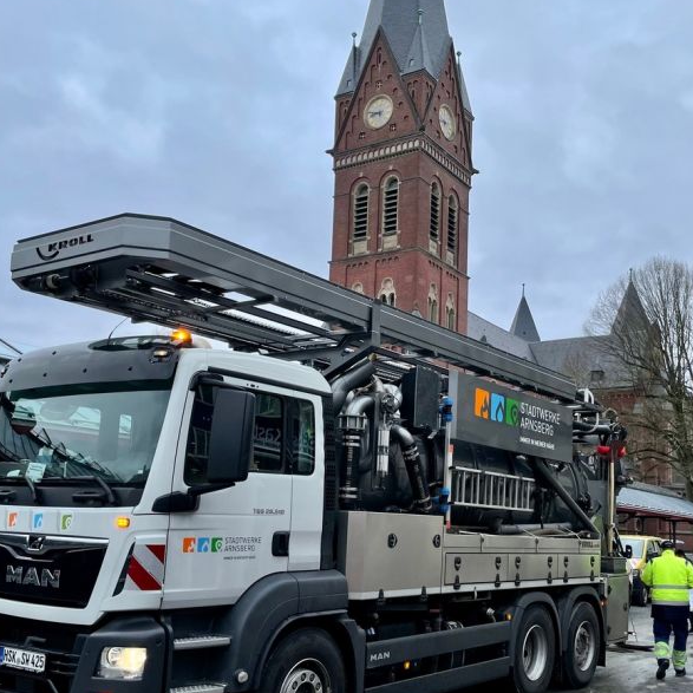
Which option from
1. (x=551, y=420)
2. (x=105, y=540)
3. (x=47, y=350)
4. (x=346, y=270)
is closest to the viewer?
(x=105, y=540)

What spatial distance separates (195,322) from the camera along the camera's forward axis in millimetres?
7103

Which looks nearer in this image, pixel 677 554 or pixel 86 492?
pixel 86 492

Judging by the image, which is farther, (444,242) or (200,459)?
(444,242)

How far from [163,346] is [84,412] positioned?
0.68m

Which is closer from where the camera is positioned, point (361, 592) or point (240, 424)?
point (240, 424)

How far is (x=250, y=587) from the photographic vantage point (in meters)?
5.53

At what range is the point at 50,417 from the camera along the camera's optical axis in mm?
5625

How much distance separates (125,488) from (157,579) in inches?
21.8

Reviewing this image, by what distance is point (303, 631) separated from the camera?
577 cm

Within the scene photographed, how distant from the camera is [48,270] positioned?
5.98 meters

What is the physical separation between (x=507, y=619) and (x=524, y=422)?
1954 millimetres

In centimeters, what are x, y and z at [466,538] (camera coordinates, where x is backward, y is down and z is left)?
(-756, 167, -105)

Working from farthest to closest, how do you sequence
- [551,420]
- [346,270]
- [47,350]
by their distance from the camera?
1. [346,270]
2. [551,420]
3. [47,350]

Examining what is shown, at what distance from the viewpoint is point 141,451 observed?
5.17 metres

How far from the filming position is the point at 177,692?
4.90m

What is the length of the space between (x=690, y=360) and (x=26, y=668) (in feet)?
118

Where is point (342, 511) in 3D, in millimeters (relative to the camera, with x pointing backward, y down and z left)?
(-6298, 1197, 26)

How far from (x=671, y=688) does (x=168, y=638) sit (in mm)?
6680

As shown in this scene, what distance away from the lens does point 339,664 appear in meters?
5.99

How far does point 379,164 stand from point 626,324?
27474mm

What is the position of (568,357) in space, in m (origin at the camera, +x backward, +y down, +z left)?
(-46.74, 0.57, -11.92)

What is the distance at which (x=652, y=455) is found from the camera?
38.4 m
